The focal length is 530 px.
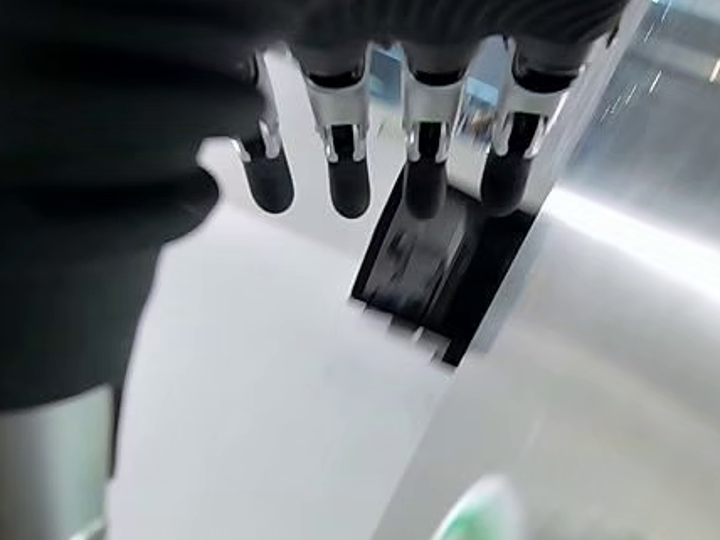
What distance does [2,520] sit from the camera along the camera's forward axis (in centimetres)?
6.2

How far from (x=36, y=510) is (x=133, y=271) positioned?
3.2 centimetres

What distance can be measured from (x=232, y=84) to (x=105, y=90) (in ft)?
0.04

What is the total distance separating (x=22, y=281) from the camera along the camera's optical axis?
0.175ft

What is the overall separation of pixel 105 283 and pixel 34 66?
2.2cm

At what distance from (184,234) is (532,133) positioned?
0.422ft

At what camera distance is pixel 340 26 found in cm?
8.7

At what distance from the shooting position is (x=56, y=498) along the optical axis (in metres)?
0.06

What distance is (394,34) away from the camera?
0.09m

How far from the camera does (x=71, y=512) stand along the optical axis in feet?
0.22

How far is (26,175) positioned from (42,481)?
36 millimetres

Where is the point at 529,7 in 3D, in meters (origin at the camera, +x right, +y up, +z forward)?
(0.026, 0.040, 0.083)

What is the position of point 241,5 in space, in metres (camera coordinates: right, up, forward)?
(-0.011, 0.026, 0.055)

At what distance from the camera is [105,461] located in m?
0.07

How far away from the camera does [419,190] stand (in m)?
0.21

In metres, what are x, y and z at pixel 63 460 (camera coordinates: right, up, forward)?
(-0.035, -0.023, 0.063)

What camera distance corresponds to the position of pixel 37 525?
6.4 centimetres

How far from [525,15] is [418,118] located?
8.5cm
